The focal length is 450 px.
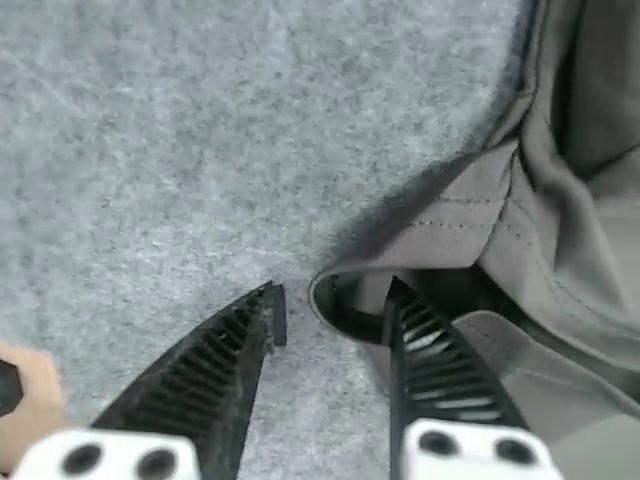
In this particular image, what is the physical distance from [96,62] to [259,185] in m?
0.048

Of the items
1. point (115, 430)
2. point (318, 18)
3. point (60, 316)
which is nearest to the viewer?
point (115, 430)

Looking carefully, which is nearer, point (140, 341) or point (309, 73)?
point (309, 73)

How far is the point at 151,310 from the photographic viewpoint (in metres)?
0.137

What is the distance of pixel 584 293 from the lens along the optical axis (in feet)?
0.413

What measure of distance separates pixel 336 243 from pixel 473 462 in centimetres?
7.2

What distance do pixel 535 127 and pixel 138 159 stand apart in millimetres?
101

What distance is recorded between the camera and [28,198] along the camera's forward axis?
120 mm

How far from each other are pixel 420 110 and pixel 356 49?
0.023 m

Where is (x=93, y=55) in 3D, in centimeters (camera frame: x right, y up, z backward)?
(-5.2, 4.2, -10.7)

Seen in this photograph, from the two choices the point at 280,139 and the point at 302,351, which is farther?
the point at 302,351

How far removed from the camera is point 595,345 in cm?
13.1

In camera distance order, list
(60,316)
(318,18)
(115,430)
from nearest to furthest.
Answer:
(115,430)
(318,18)
(60,316)

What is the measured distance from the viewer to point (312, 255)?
5.27 inches

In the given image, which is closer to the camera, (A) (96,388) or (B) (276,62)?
(B) (276,62)

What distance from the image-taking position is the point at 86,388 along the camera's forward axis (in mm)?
147

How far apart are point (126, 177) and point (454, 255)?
86 millimetres

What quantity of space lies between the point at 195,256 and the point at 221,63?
53 mm

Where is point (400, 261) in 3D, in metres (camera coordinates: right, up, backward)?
(0.020, -0.006, -0.105)

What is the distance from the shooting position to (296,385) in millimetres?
154

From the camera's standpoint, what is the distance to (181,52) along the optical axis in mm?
109

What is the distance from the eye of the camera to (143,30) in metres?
0.106

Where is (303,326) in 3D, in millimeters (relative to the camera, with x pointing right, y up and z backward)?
(-3, -29, -144)
